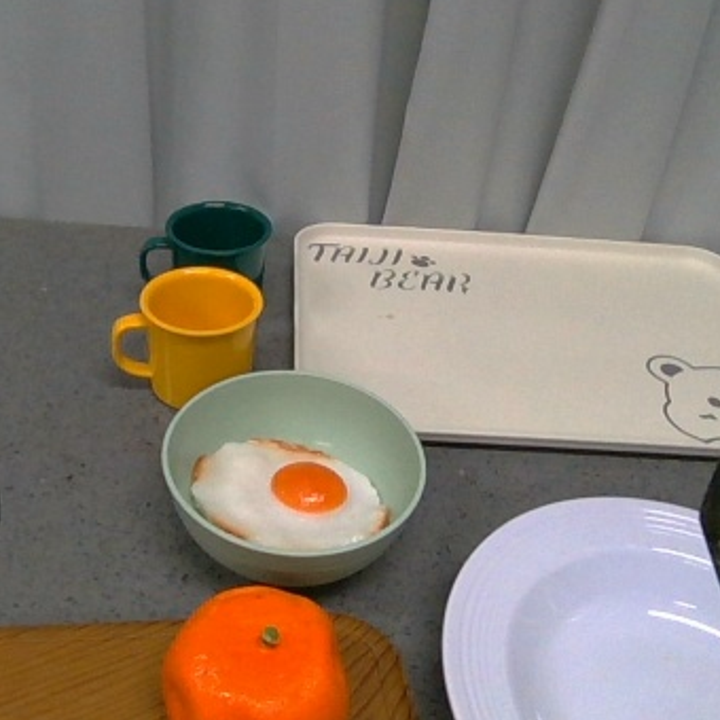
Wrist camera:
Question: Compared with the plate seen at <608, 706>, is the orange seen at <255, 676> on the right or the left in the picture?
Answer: left

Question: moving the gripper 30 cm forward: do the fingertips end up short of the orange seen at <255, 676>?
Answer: No.

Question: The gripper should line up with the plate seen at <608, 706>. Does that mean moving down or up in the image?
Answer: down

